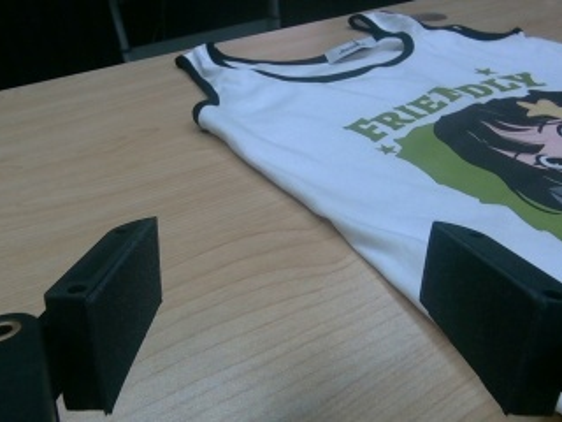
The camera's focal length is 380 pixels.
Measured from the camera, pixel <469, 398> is 125 mm away.
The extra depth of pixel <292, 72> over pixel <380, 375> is 223 mm.
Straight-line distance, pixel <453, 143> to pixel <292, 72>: 170 mm.
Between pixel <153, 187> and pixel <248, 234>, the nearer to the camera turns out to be pixel <248, 234>.
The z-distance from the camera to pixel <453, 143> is 246 mm.
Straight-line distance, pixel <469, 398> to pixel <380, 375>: 28 mm.
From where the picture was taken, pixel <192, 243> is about 187 mm away.
